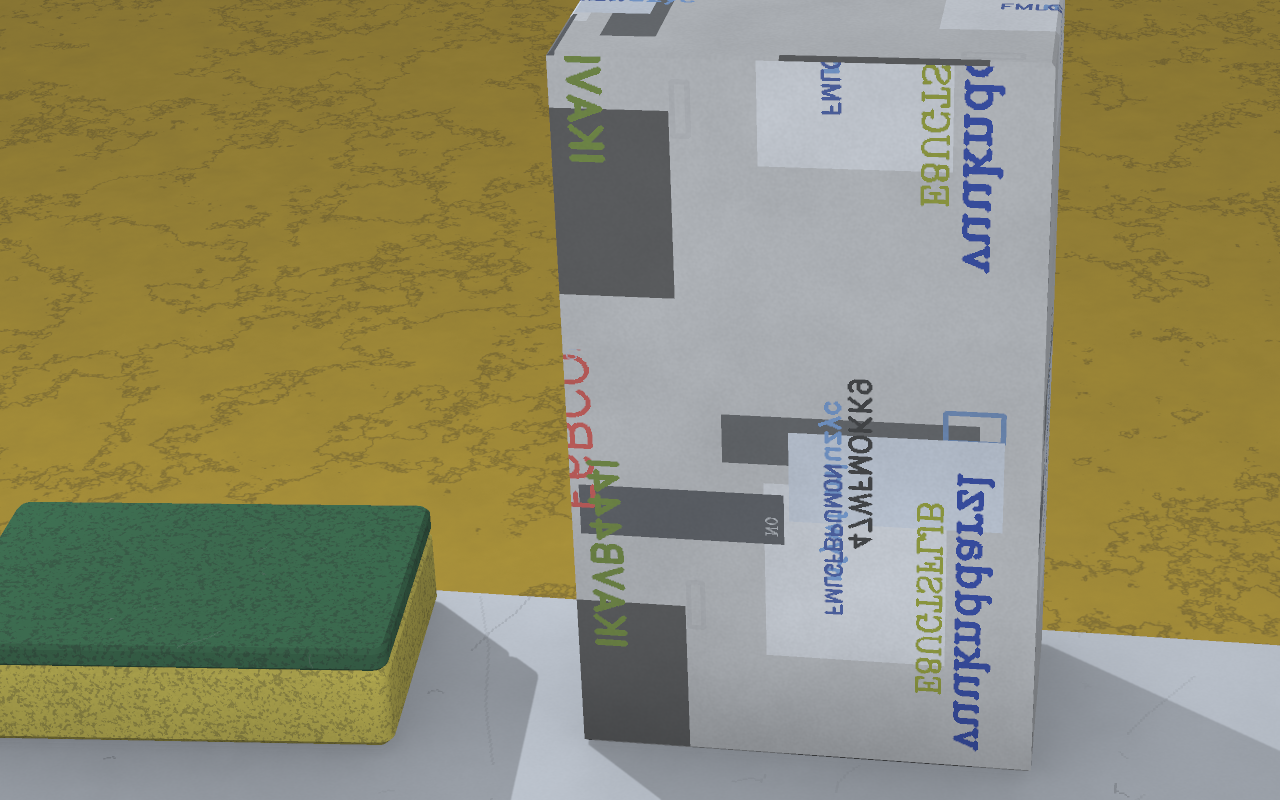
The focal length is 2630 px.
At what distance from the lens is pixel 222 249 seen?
273.8 cm

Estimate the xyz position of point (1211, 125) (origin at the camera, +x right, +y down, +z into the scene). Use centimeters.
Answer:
(64.0, -30.7, 294.7)

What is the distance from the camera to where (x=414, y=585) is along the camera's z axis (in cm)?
64.9

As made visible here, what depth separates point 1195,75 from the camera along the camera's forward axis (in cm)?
309.2

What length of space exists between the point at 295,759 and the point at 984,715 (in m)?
0.161

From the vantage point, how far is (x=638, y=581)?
59.7 centimetres

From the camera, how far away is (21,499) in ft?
7.433

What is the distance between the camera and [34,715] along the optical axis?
0.625 metres

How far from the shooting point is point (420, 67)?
126.78 inches

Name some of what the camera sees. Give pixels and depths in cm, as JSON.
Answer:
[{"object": "box", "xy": [809, 369], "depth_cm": 56.5}]

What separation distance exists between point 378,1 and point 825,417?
116.56 inches

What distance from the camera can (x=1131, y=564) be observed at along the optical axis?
2098 millimetres

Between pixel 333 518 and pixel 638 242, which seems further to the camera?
pixel 333 518

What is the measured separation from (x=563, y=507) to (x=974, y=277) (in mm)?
1677

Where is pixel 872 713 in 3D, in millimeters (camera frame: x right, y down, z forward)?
(53, 72, 602)

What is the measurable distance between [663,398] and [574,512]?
3.7 cm

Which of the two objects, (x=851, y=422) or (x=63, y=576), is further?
(x=63, y=576)

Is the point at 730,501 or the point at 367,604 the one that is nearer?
the point at 730,501
